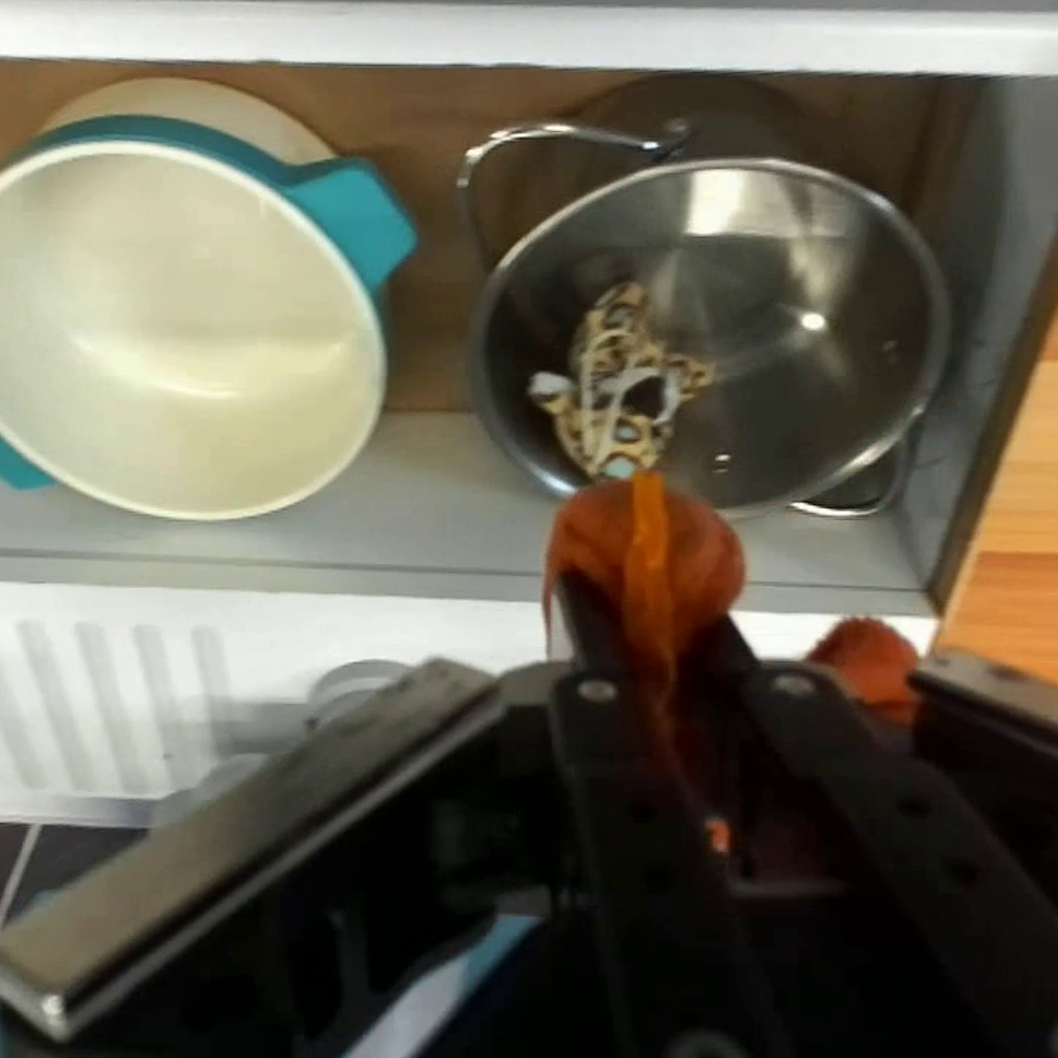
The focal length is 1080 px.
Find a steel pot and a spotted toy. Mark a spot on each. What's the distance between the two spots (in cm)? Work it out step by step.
Steel pot: pixel (807, 337), depth ~ 32.2 cm
Spotted toy: pixel (625, 381), depth ~ 32.4 cm
Offset across the image ~ 5.6 cm
Depth offset = 32.4 - 32.2 = 0.2 cm
Total distance = sqrt(offset across the image**2 + depth offset**2) = sqrt(5.6**2 + 0.2**2) = 5.6 cm
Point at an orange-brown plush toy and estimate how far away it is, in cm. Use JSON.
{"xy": [706, 544], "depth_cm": 15.6}
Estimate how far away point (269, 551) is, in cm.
34.2
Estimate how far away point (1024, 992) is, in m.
0.07
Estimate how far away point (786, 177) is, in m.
0.30
